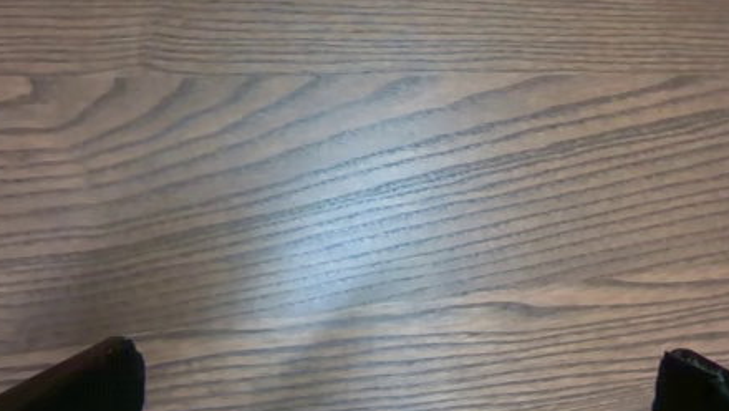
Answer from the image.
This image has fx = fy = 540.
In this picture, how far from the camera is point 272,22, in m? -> 0.277 m
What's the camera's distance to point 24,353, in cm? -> 23.9 cm
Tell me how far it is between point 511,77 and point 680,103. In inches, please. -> 4.6 in
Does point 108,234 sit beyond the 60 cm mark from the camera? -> No
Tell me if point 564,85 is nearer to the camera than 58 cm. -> Yes
